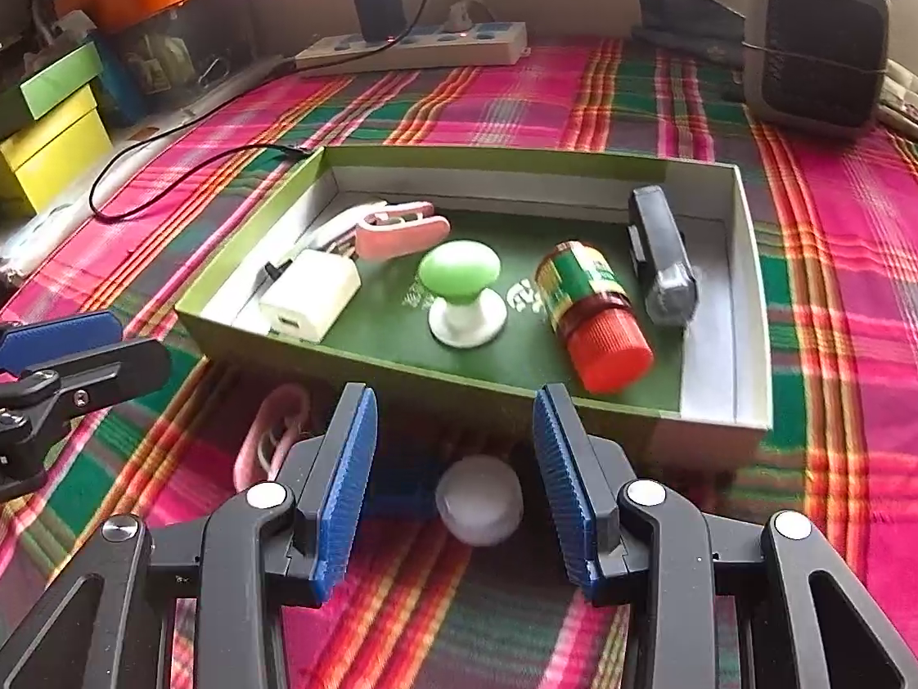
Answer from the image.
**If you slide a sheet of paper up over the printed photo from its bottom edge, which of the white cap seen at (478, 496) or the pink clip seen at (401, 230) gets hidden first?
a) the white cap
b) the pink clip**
a

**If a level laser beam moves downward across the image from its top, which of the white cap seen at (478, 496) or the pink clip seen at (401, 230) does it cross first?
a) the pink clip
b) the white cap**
a

